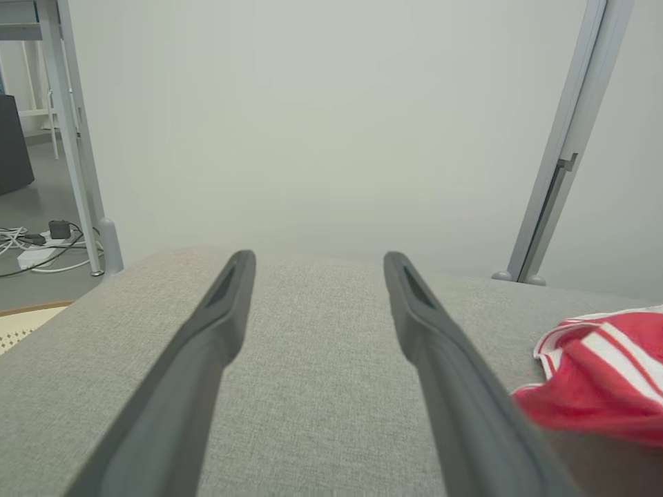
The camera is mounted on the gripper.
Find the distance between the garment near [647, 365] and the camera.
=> 9.0 inches
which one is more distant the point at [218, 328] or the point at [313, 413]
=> the point at [313, 413]
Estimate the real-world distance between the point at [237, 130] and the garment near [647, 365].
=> 27.6 inches
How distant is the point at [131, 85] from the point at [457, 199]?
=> 28.1 inches
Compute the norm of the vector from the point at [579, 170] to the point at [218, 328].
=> 29.5 inches
